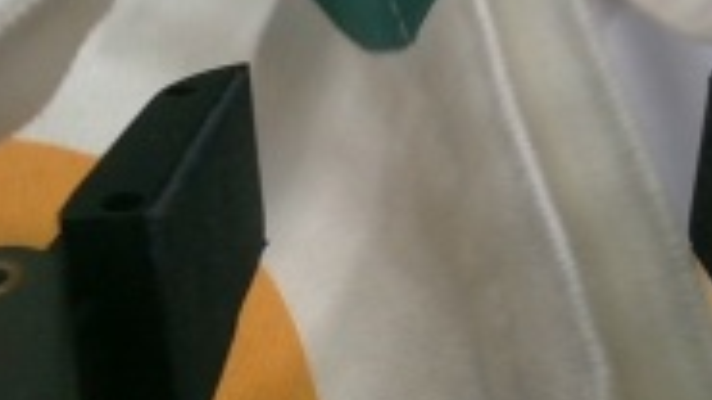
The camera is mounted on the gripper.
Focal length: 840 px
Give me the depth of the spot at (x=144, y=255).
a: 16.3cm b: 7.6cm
b
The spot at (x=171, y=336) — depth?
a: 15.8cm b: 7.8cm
b
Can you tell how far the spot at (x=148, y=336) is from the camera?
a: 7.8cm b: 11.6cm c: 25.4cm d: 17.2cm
a
